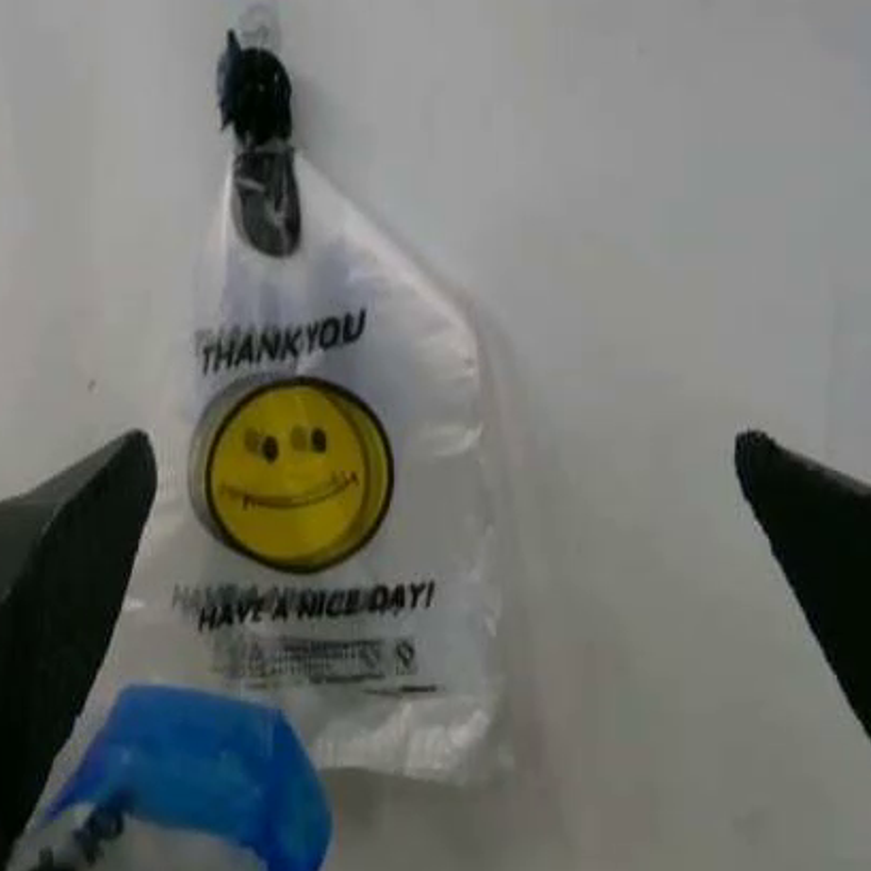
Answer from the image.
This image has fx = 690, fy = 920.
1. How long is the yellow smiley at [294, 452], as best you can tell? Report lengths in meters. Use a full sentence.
At its longest, the yellow smiley at [294, 452] measures roughly 0.165 meters.
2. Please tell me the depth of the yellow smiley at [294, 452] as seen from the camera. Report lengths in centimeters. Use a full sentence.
From where the picture was taken, the yellow smiley at [294, 452] is about 55.4 centimeters away.
